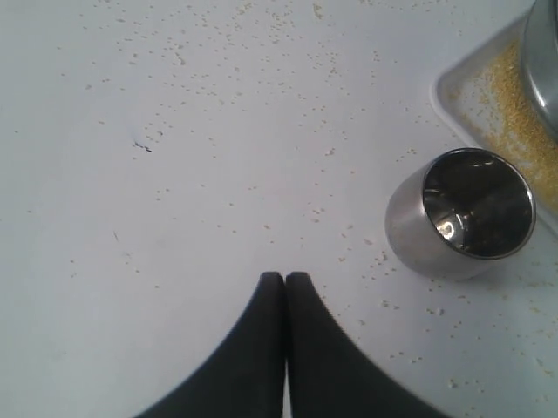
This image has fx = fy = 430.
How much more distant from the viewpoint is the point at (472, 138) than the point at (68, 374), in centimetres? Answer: 8.0 centimeters.
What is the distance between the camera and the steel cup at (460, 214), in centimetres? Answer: I'd estimate 31.2 centimeters.
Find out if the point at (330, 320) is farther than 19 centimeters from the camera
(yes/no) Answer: no
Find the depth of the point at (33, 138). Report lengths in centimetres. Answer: Roughly 32.8 centimeters from the viewpoint.
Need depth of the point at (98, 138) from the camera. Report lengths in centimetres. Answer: The point at (98, 138) sits about 33.2 centimeters away.
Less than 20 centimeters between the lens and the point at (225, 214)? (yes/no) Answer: no
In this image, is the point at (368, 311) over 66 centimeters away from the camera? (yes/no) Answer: no
